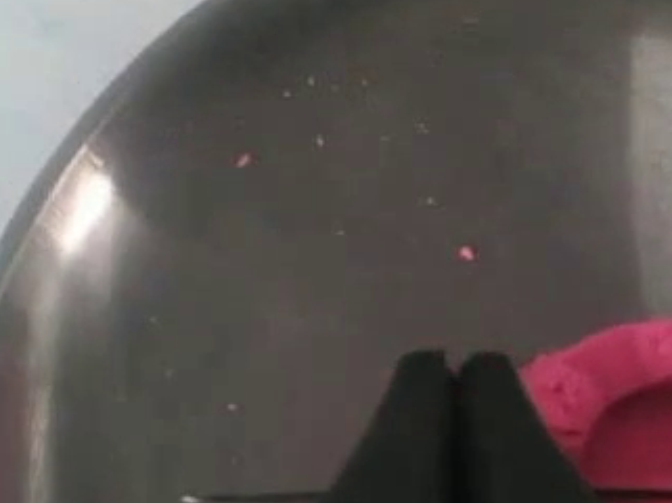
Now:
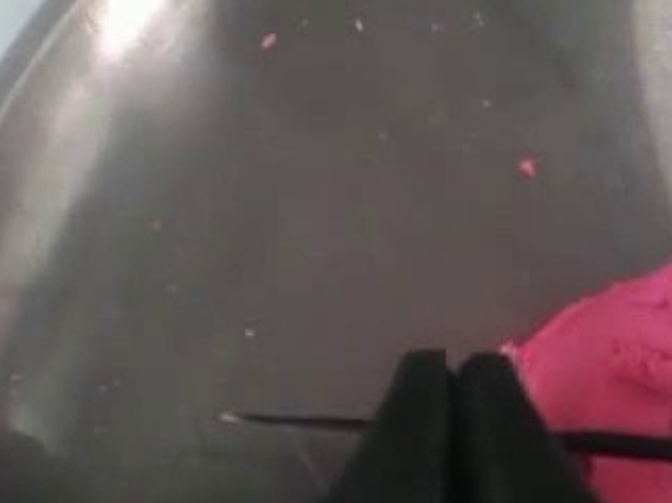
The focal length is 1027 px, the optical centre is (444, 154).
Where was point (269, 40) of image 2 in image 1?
[243, 160]
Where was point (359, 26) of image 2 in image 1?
[320, 142]
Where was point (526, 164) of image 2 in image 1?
[465, 250]
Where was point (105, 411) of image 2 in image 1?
[115, 476]
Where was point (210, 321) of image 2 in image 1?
[199, 398]
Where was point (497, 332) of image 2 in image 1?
hidden
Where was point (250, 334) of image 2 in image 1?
[232, 407]
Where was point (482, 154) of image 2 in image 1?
[429, 243]
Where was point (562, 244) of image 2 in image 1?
[499, 317]
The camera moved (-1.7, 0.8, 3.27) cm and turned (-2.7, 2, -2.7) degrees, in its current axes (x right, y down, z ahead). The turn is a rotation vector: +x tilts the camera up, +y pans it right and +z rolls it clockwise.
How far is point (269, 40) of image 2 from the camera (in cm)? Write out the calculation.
In image 1: (243, 160)
Lens distortion: small
With the camera's turn undone = (243, 160) rotated by (2.7, -2, 2.7) degrees = (206, 101)
Disparity in x = 206 − 269 = -63 px
Pixels from centre = 206 − 444 = -238 px
Depth = (focal length × move right − pixels from centre × move ahead) ÷ disparity = (1027 × (-1.7) − (-238) × 3.27) ÷ (-63) = (-1745.9 − (-778.26)) ÷ (-63) = -967.64 ÷ (-63) = 15.4 cm
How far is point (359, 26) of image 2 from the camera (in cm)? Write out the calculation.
In image 1: (320, 142)
Lens distortion: small
With the camera's turn undone = (320, 142) rotated by (2.7, -2, 2.7) degrees = (285, 87)
Disparity in x = 285 − 359 = -74 px
Pixels from centre = 285 − 444 = -159 px
Depth = (focal length × move right − pixels from centre × move ahead) ÷ disparity = (1027 × (-1.7) − (-159) × 3.27) ÷ (-74) = (-1745.9 − (-519.93)) ÷ (-74) = -1225.97 ÷ (-74) = 16.6 cm
